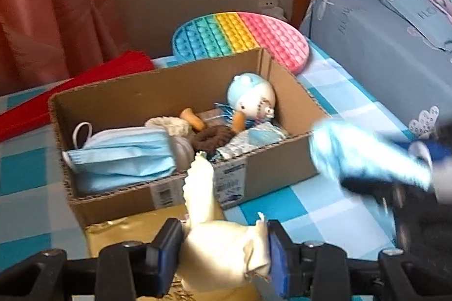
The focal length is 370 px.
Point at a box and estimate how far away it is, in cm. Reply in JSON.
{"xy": [126, 101], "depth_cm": 34.2}
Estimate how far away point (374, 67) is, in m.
0.86
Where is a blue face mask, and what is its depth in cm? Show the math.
Location: (115, 158)
Edge pixels: (71, 169), (171, 145)
Span in pixels = √((171 − 71)² + (169 − 145)²) = 103 px
Real span ≈ 7.8 cm
Distance = focal length × real span ÷ span in pixels = 370 × 7.8 ÷ 103 = 28.0 cm
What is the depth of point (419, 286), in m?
0.07
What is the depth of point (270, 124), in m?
0.35
